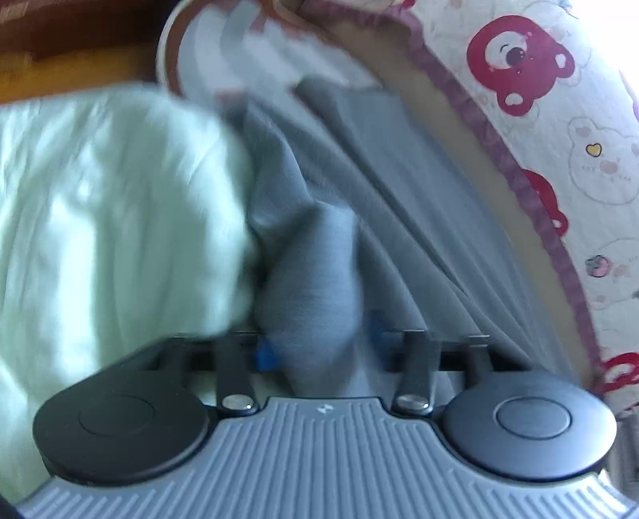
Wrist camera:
### From the camera, how far is the point at <526, 326>? Use mm.
approx. 441 millimeters

### how far away is the point at <526, 326> from the point at <455, 175>
Use mm.
approx. 319 millimeters

### What is the depth value of the point at <562, 197>? Use mm.
approx. 505 millimeters

### Which is the closer of the two, the point at <510, 396> or the point at <455, 175>?
the point at <510, 396>

### how far away is the point at <348, 105> from the camera in this shot
Use mm.
approx. 397 millimeters

